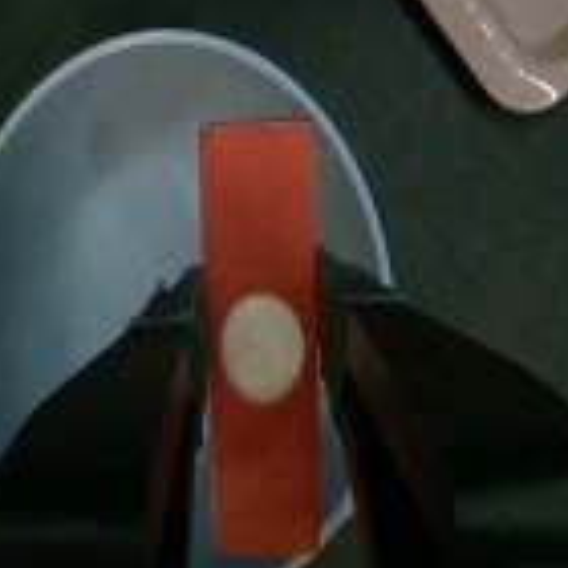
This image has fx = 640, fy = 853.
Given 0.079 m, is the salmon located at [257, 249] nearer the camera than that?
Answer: no
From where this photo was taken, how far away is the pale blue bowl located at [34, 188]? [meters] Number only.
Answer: 0.204
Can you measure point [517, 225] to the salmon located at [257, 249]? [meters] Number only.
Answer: 0.128
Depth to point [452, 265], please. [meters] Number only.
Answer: 0.226
